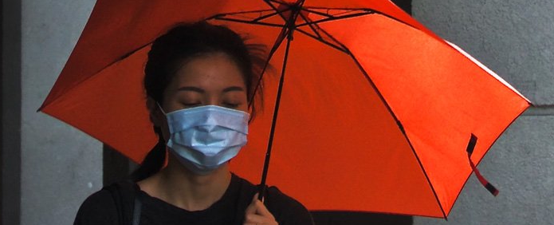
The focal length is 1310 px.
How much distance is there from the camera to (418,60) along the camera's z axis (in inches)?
124

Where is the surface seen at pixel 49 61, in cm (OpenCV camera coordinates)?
(-113, -25, 646)

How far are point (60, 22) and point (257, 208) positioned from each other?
378cm

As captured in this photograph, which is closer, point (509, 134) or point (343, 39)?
point (343, 39)

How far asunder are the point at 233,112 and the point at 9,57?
3.78 metres

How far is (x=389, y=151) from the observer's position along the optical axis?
10.9 feet

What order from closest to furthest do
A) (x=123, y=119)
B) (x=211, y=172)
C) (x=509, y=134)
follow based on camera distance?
1. (x=211, y=172)
2. (x=123, y=119)
3. (x=509, y=134)

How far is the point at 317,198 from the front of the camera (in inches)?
137

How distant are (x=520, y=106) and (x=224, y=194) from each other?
2.35 ft

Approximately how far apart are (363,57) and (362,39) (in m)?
0.04

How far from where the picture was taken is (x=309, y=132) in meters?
3.44

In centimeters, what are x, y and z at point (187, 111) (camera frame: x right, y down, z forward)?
(-20, 0, 289)

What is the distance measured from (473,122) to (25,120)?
374 centimetres

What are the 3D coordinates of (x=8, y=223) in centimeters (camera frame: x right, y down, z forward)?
(-132, 54, 643)

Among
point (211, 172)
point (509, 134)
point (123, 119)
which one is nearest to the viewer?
point (211, 172)

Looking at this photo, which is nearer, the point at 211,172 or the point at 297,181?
the point at 211,172

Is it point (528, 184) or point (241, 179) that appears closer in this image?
point (241, 179)

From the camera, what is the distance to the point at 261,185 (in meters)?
2.91

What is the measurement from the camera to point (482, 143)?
3100 millimetres

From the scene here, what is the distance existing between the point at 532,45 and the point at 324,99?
1.35m

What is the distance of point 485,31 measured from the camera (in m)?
4.43

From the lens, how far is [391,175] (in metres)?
3.33

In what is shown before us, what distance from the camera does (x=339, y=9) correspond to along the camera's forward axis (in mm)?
3076
